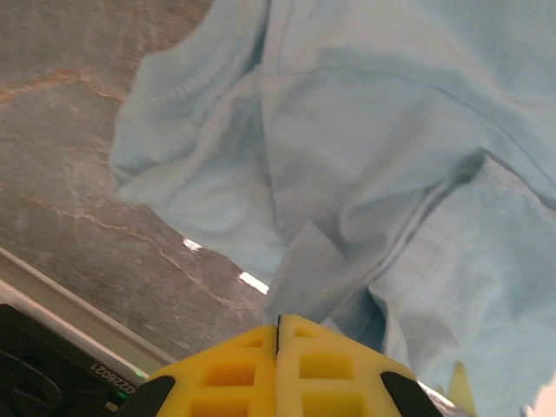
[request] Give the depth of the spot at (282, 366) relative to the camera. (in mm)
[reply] 67 mm
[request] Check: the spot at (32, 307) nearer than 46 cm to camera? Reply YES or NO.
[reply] YES
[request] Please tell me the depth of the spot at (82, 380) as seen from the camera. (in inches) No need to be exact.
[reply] 8 in
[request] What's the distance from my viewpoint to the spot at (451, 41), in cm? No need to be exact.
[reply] 15 cm
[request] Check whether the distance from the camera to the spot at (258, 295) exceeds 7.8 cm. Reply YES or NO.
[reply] YES
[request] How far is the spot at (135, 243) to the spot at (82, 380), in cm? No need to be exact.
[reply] 9 cm
